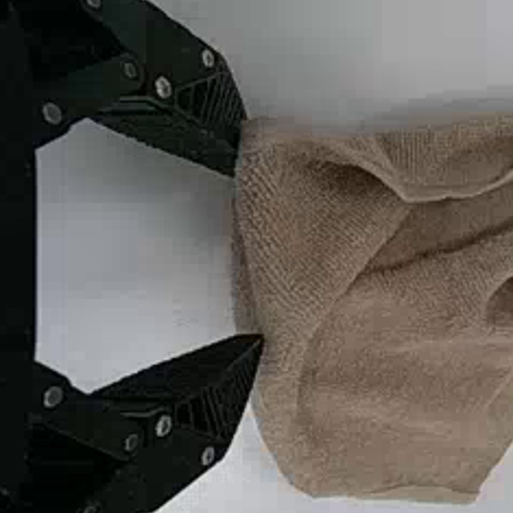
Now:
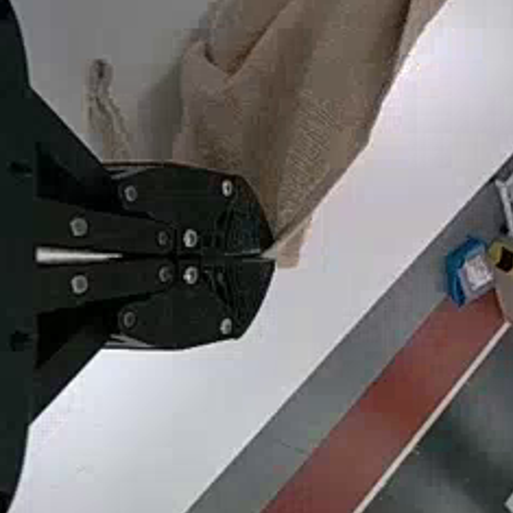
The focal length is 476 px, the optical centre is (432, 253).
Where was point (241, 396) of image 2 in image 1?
out of view
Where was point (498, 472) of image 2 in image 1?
out of view
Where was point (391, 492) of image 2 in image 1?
out of view
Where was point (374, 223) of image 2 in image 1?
out of view
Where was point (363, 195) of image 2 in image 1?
out of view
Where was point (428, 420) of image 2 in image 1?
out of view
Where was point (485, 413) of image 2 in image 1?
out of view
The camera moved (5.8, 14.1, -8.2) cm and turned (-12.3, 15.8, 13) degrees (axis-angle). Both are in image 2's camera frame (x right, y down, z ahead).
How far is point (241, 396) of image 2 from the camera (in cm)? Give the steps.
Same point in image 1: out of view, so can't triangulate
Depth by eye ≈ 49.4 cm
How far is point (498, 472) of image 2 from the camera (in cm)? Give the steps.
Same point in image 1: out of view, so can't triangulate
Depth by eye ≈ 497.2 cm
